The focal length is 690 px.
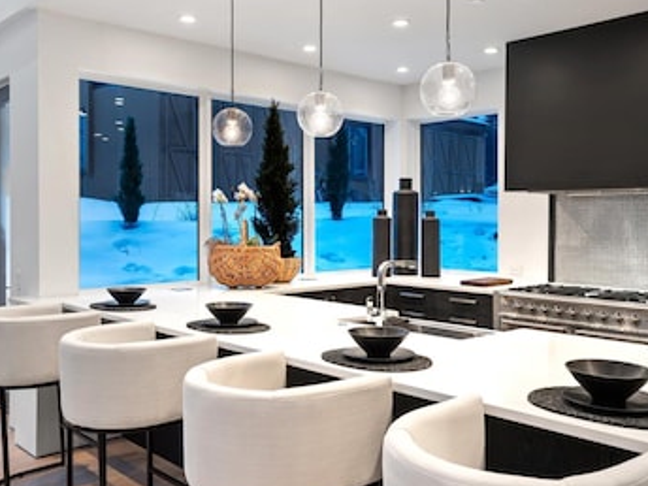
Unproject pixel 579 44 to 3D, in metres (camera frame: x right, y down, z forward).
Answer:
(1.53, -1.19, 4.02)

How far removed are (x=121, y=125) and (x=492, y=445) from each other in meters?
3.52

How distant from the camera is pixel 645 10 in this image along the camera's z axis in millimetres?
3702

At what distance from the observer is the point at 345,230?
6049mm

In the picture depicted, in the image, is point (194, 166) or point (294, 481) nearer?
point (294, 481)

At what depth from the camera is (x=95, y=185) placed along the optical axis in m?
4.52

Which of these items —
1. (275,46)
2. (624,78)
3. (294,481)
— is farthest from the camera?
(275,46)

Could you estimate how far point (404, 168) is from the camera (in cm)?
615

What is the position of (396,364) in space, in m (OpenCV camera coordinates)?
(0.23, 0.38, 2.17)

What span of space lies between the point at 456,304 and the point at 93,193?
2.51 meters

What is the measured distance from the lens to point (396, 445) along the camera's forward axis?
132 cm

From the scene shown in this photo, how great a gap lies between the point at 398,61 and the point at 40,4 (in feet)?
8.22

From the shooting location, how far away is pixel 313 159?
223 inches

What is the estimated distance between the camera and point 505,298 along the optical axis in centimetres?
425

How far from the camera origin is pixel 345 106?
18.5 ft

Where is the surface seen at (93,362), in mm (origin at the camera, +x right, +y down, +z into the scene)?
(-799, 412, 2410)

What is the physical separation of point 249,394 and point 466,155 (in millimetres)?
4453

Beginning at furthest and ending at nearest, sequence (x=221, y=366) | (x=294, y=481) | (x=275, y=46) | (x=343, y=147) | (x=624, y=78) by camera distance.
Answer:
(x=343, y=147) → (x=275, y=46) → (x=624, y=78) → (x=221, y=366) → (x=294, y=481)

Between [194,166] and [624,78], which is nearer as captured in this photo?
[624,78]

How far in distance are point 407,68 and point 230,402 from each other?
4130 mm

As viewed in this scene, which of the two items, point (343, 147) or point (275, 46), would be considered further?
point (343, 147)

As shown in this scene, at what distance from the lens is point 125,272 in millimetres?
4695

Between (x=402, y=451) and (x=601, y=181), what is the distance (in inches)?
122
